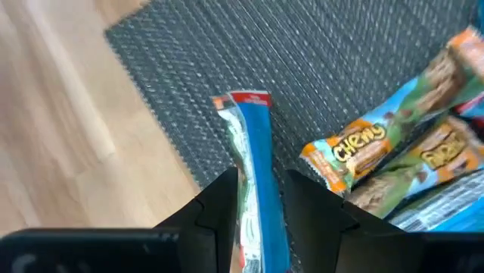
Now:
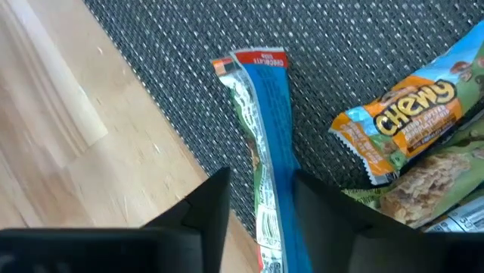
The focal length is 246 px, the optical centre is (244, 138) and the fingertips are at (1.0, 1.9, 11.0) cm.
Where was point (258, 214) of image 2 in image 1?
[242, 220]
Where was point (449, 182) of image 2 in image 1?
[382, 196]
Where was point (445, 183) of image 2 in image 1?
[380, 197]
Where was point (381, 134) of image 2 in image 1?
[337, 160]
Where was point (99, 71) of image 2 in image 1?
[114, 98]
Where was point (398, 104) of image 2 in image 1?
[349, 139]
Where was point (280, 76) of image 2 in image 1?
[265, 112]
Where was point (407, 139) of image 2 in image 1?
[355, 165]
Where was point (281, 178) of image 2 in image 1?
[263, 192]
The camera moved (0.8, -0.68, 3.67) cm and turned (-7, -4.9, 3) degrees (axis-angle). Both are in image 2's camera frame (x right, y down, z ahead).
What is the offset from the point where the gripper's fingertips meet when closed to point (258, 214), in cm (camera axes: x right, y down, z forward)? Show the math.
In image 1: (242, 220)
Lens distortion: small
Without the rotation = (242, 220) rotated by (7, 4.9, -3) degrees = (266, 187)
Disparity in y = 187 - 214 = -27 px
Pixels from centre = 187 - 138 = 49 px
Depth = (focal length * move down - pixels from centre * move ahead) / disparity = (246 * (-0.68) - 49 * 3.67) / (-27) = (-167.28 - 179.83) / (-27) = -347.11 / (-27) = 12.9 cm
Right of the camera = (x - centre x) * depth / focal length = (258 - 244) * 12.9 / 246 = 0.7 cm
Down from the camera = (y - centre y) * depth / focal length = (214 - 138) * 12.9 / 246 = 4.0 cm
From the fingertips = (right, down, depth) - fingertips = (0.7, 4.0, 12.9) - (1.0, 1.9, 11.0) = (-0.3, 2.1, 1.9) cm
Is that point where the fingertips would close? no
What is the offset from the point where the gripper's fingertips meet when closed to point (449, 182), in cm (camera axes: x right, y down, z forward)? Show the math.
In image 1: (382, 196)
Lens distortion: small
Without the rotation = (382, 196) rotated by (7, 4.9, -3) degrees = (410, 159)
Disparity in x = 410 - 449 = -39 px
Pixels from centre = 410 - 244 = 166 px
Depth = (focal length * move right - pixels from centre * move ahead) / disparity = (246 * 0.8 - 166 * 3.67) / (-39) = (196.8 - 609.22) / (-39) = -412.42 / (-39) = 10.6 cm
Right of the camera ~ 9.0 cm
Down from the camera ~ 1.9 cm
From the fingertips = (right, down, depth) - fingertips = (9.0, 1.9, 10.6) - (1.0, 1.9, 11.0) = (8.0, 0.0, -0.4) cm
Is that point where the fingertips would close? no
